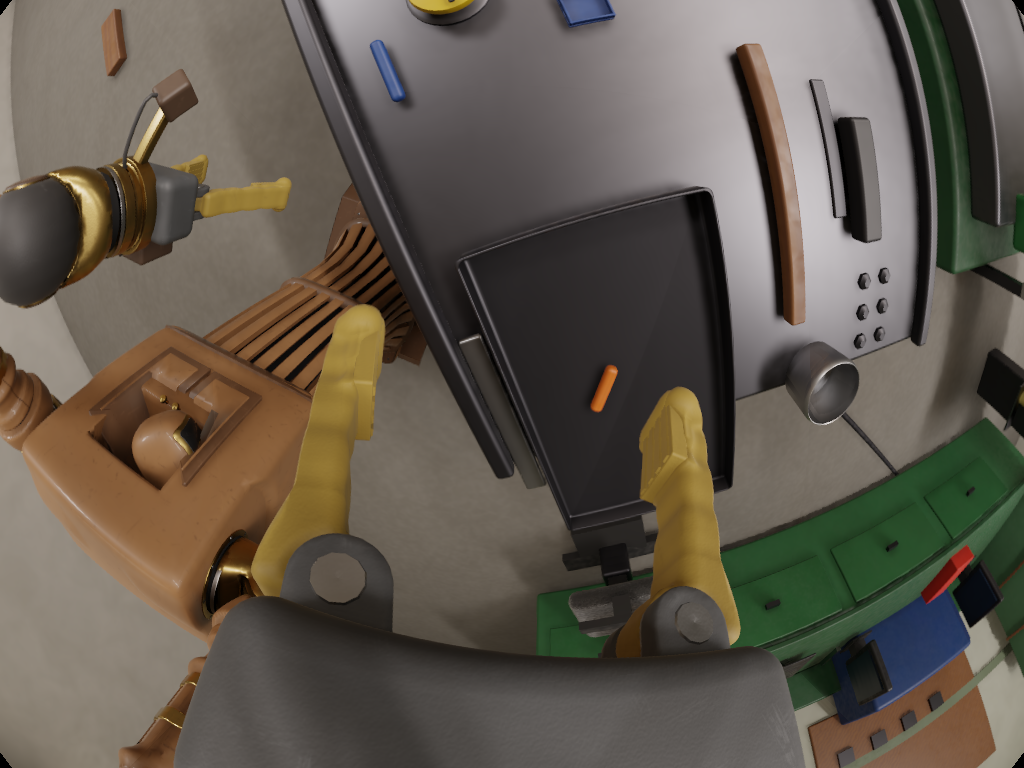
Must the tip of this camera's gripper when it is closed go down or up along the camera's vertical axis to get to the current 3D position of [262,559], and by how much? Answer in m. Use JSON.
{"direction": "down", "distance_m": 0.031}

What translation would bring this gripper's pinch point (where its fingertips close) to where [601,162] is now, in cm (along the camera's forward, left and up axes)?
(27.5, -10.8, 27.5)

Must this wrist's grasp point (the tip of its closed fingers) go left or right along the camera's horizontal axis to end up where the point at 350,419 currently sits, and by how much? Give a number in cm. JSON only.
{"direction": "left", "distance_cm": 4.3}

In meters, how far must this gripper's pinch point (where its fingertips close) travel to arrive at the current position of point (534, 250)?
0.379

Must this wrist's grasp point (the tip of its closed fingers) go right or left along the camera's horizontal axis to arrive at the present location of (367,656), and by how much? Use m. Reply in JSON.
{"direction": "left", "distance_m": 0.020}

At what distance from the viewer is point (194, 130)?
0.960 metres

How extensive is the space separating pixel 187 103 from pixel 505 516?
6.797 ft

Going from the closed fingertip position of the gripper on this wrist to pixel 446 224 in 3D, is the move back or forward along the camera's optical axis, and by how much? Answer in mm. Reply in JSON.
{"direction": "forward", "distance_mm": 328}

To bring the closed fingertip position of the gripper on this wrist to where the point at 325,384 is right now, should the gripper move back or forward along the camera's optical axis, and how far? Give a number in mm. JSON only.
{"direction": "back", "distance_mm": 46}

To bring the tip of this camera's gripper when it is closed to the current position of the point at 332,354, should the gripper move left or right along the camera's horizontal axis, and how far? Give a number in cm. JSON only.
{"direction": "left", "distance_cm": 5.5}

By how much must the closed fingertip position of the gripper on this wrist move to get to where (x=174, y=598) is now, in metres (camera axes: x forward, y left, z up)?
(0.084, 0.329, -0.208)

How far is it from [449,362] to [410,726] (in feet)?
1.687

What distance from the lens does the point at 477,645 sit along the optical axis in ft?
10.293

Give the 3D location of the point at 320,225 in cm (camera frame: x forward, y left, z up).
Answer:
(122.4, 72.2, 59.8)

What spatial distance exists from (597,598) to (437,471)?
0.996m

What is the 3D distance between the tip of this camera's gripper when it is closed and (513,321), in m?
0.400

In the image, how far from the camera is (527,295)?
1.659ft

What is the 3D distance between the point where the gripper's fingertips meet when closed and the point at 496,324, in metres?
0.403

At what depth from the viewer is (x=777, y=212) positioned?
1.334 feet

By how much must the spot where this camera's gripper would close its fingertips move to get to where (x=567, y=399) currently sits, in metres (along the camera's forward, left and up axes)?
(0.454, -0.083, -0.026)
